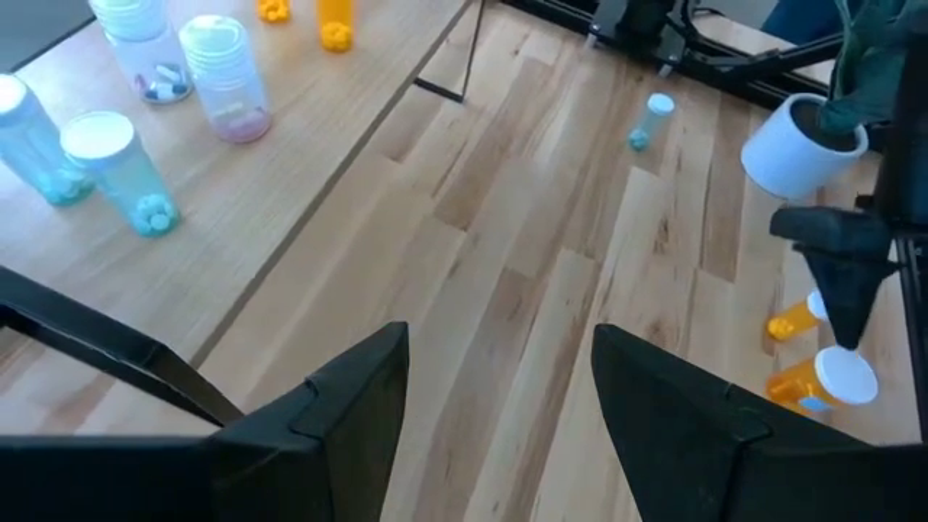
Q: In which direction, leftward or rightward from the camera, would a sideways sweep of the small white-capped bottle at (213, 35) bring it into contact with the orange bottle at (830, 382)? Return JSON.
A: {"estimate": "rightward"}
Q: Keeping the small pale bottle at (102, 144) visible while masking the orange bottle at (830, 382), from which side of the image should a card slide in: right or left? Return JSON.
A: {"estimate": "right"}
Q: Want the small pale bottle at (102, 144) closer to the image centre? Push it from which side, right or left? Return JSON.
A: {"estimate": "left"}
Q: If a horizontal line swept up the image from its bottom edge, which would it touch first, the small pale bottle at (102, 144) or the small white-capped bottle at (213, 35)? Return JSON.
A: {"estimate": "the small pale bottle"}
